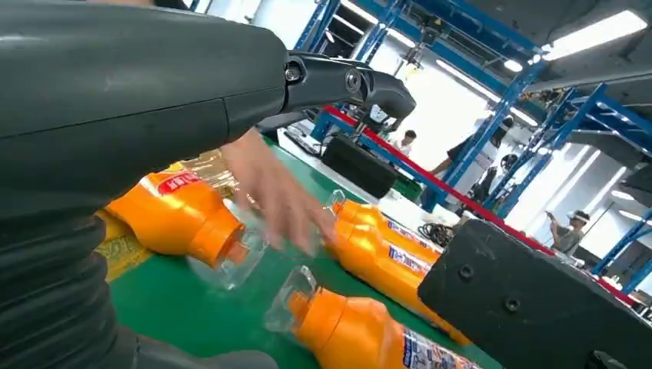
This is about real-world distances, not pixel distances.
How distant is the spot at (212,347) from the spot at (417,273)?
Answer: 0.304 metres.
I want to know how far the spot at (368,344) is from the spot at (116,260).
Answer: 0.227 metres.
Which is nearer to the camera, would you say: the spot at (417,273) or the spot at (368,344)?
Answer: The spot at (368,344).
Is the spot at (248,280) more than 0.52 metres from where the picture was taken?
Answer: No.
